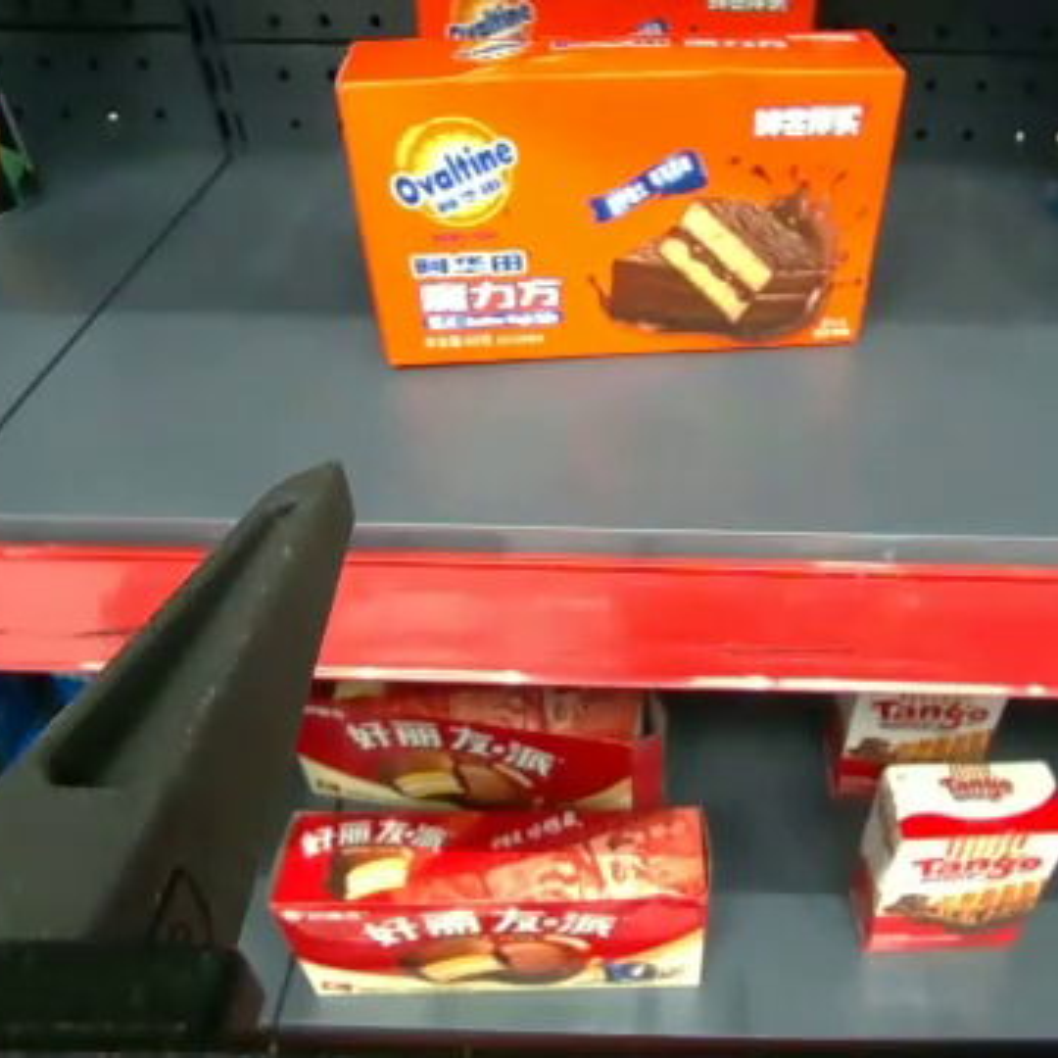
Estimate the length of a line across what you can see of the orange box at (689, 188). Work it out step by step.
True span: about 18.0 cm
Opposite edges: (359, 205), (885, 178)
Apparent span = sqrt((885 - 359)^2 + (205 - 178)^2) = 527 px
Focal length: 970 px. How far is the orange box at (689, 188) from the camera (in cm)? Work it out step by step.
Depth = focal length * true span / apparent span = 970 * 18.0 / 527 = 33.1 cm
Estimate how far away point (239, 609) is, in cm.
9.4
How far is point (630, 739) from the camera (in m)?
0.610
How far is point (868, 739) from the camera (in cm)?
66.1
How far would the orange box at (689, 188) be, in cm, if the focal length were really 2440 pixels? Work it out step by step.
Depth = focal length * true span / apparent span = 2440 * 18.0 / 527 = 83.3 cm
